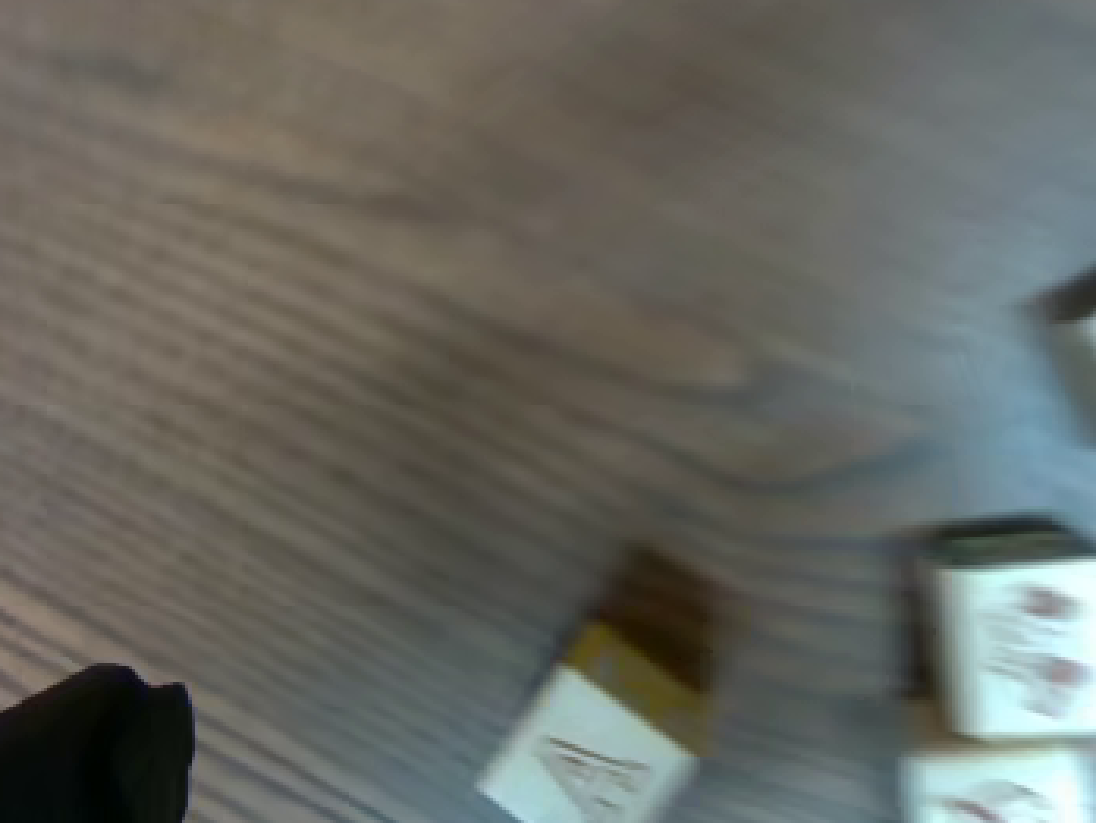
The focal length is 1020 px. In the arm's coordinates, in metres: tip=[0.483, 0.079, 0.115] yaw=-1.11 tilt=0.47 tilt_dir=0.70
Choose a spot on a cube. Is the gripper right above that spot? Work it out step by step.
Cube: pixel (591, 771)
Going straight down, the gripper lands at: (717, 528)
Error right in the picture ≈ -0.021 m
Error up in the picture ≈ -0.042 m
Picture right, in the arm's axes = (cos(yaw), sin(yaw)) = (cos(-1.11), sin(-1.11)) = (0.445, -0.896)
Picture up, in the arm's axes = (-sin(yaw), cos(yaw)) = (0.896, 0.445)
Move = error right × picture right + error up × picture up = -0.021 × (0.445, -0.896) + (-0.042) × (0.896, 0.445) = (-0.047, 0.000) m
Goal = tip + move = (0.483, 0.079) + (-0.047, 0.000) = (0.436, 0.079) m
Distance to move = √((-0.047)² + 0.000²) = 0.047 m
Lined up (within 0.02 m)? 0.047 ≥ 0.02, so no
